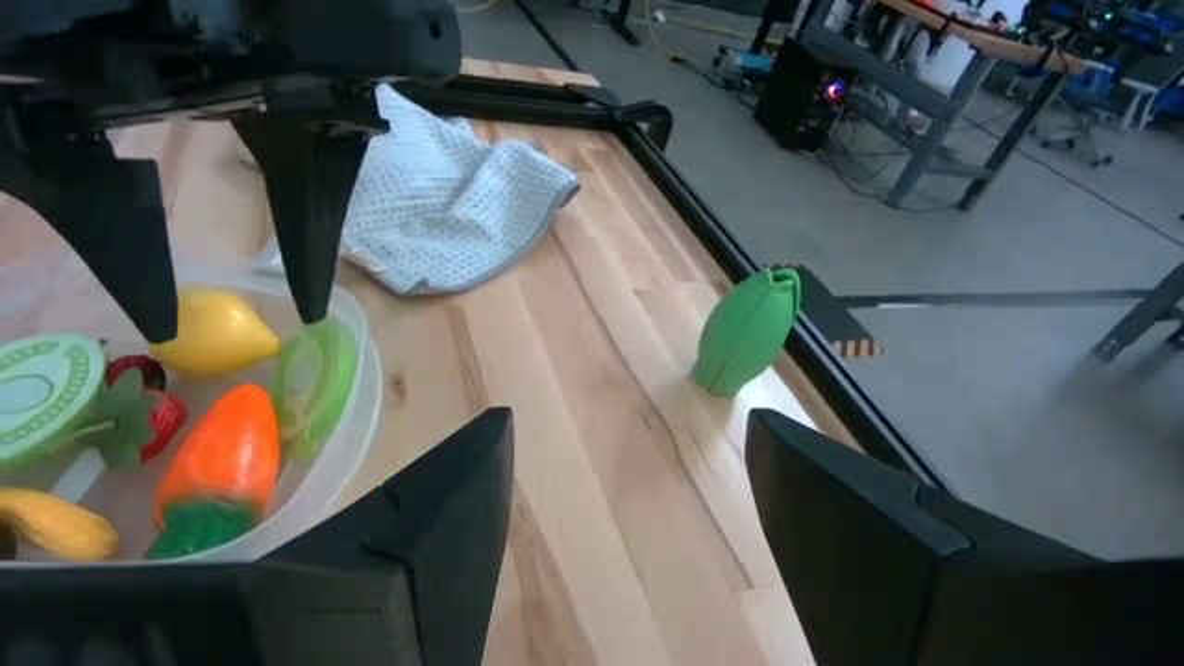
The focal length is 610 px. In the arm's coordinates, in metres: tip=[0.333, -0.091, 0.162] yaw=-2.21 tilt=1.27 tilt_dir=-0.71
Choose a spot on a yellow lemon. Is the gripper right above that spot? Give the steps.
Yellow lemon: pixel (224, 341)
Spot straight below the gripper: below the picture
Error right in the picture ≈ -0.158 m
Error up in the picture ≈ 0.147 m
Picture right, in the arm's axes = (cos(yaw), sin(yaw)) = (cos(-2.21), sin(-2.21)) = (-0.597, -0.803)
Picture up, in the arm's axes = (-sin(yaw), cos(yaw)) = (0.803, -0.597)
Move = error right × picture right + error up × picture up = -0.158 × (-0.597, -0.803) + 0.147 × (0.803, -0.597) = (0.212, 0.039) m
Target = tip + move = (0.333, -0.091) + (0.212, 0.039) = (0.545, -0.052) m
Distance to move = √(0.212² + 0.039²) = 0.216 m
Lined up (within 0.02 m)? 0.216 ≥ 0.02, so no
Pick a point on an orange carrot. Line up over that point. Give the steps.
Orange carrot: pixel (224, 468)
Spot straight below the gripper: below the picture
Error right in the picture ≈ -0.122 m
Error up in the picture ≈ 0.071 m
Picture right, in the arm's axes = (cos(yaw), sin(yaw)) = (cos(-2.21), sin(-2.21)) = (-0.597, -0.803)
Picture up, in the arm's axes = (-sin(yaw), cos(yaw)) = (0.803, -0.597)
Move = error right × picture right + error up × picture up = -0.122 × (-0.597, -0.803) + 0.071 × (0.803, -0.597) = (0.130, 0.056) m
Target = tip + move = (0.333, -0.091) + (0.130, 0.056) = (0.463, -0.035) m
Distance to move = √(0.130² + 0.056²) = 0.142 m
Already lined up (within 0.02 m)? 0.142 ≥ 0.02, so no
